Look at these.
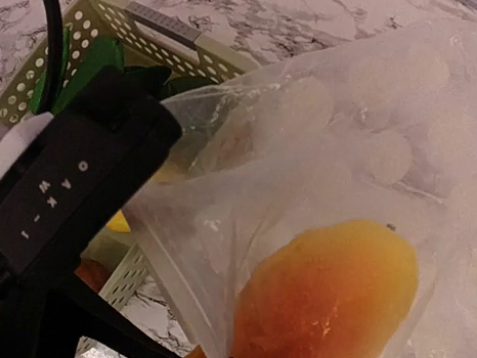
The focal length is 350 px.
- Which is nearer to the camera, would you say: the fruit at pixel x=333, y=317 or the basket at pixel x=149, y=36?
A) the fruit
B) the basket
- A) the fruit
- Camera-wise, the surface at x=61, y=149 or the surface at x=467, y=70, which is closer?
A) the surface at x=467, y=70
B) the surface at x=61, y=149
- B) the surface at x=61, y=149
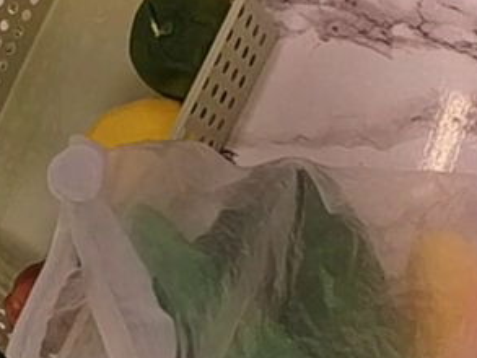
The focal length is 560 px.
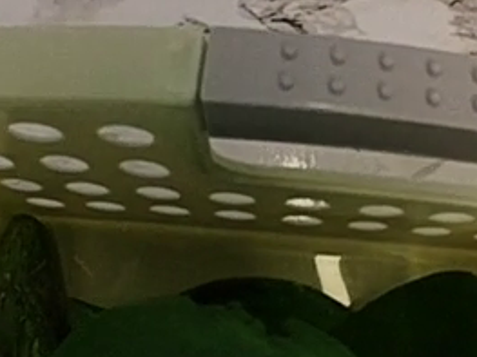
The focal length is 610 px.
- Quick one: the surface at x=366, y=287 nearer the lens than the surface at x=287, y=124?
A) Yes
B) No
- B) No
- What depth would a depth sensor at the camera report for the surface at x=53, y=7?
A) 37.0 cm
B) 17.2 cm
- B) 17.2 cm
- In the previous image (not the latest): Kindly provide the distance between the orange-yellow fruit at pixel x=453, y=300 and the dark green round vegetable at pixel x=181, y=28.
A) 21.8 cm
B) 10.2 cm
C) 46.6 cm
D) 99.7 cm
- A) 21.8 cm
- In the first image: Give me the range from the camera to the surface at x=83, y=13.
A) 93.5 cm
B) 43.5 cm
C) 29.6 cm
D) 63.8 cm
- C) 29.6 cm
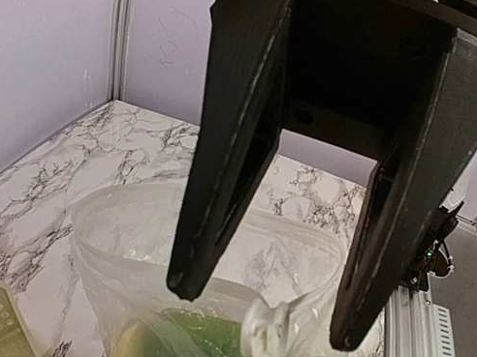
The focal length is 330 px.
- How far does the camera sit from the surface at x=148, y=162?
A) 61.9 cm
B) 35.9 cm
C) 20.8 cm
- A) 61.9 cm
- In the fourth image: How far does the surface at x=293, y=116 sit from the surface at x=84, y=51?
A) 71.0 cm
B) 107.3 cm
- A) 71.0 cm
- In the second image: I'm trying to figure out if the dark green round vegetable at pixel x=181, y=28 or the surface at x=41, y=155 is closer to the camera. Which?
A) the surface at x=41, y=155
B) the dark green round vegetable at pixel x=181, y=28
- B) the dark green round vegetable at pixel x=181, y=28
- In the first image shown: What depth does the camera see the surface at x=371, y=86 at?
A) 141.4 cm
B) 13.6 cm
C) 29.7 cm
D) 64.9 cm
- C) 29.7 cm
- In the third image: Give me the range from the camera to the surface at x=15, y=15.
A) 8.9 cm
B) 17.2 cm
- B) 17.2 cm
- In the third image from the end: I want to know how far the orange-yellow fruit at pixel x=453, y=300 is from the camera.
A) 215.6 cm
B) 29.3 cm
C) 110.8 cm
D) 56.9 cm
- B) 29.3 cm
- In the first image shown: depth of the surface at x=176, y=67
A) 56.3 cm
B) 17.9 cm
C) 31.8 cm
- C) 31.8 cm
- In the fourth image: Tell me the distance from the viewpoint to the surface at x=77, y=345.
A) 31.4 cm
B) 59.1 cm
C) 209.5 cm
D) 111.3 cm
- A) 31.4 cm
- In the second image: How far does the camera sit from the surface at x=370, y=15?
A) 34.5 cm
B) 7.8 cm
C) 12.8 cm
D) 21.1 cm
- A) 34.5 cm
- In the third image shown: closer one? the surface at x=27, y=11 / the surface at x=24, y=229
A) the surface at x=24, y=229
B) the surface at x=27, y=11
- A) the surface at x=24, y=229
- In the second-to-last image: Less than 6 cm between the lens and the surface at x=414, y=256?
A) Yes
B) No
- B) No
